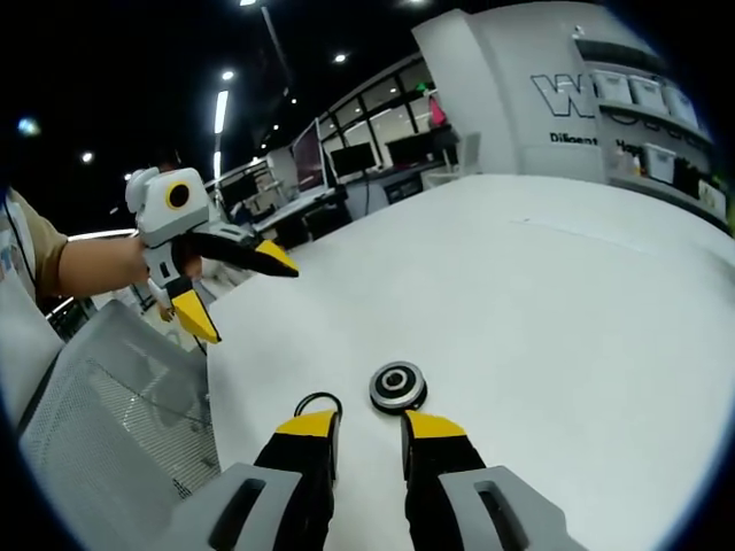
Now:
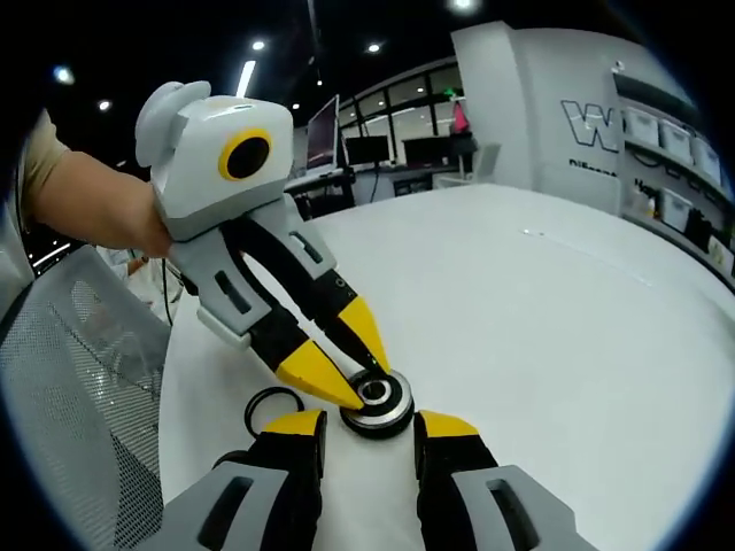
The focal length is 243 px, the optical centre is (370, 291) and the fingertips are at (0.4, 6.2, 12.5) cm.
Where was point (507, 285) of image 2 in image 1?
[499, 275]
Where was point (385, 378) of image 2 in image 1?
[401, 369]
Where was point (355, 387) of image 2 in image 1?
[380, 378]
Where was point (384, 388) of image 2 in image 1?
[401, 377]
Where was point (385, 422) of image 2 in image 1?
[404, 402]
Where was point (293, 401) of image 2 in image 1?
[331, 401]
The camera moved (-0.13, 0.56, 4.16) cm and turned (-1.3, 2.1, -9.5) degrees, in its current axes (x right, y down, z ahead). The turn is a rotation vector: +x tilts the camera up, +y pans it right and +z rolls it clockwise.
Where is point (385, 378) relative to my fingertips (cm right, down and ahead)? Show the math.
Match in image 1: (401, 369)
Lens distortion: small
Corrected for the turn = (401, 369) rotated by (1.3, -2.1, 9.5) degrees = (379, 366)
Disparity in y = 366 - 378 = -12 px
Pixels from centre = 366 - 291 = 75 px
Depth = (focal length * move down - pixels from centre * move ahead) / disparity = (243 * 0.56 - 75 * 4.16) / (-12) = (136.08 - 312) / (-12) = -175.92 / (-12) = 14.7 cm
Right of the camera ~ 0.9 cm
Down from the camera ~ 5.5 cm
From the fingertips = (right, down, depth) - fingertips = (0.9, 5.5, 14.7) - (0.4, 6.2, 12.5) = (0.5, -0.7, 2.2) cm
Between the fingers? no
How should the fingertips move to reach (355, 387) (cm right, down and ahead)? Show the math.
Match in image 1: (380, 378)
Lens distortion: small
Corrected for the turn = (380, 378) rotated by (1.3, -2.1, 9.5) degrees = (357, 372)
Disparity in y = 372 - 387 = -15 px
Pixels from centre = 372 - 291 = 81 px
Depth = (focal length * move down - pixels from centre * move ahead) / disparity = (243 * 0.56 - 81 * 4.16) / (-15) = (136.08 - 336.96) / (-15) = -200.88 / (-15) = 13.4 cm
Right of the camera ~ -0.9 cm
Down from the camera ~ 5.6 cm
From the fingertips = (right, down, depth) - fingertips = (-0.9, 5.6, 13.4) - (0.4, 6.2, 12.5) = (-1.3, -0.6, 0.9) cm
Between the fingers? maybe
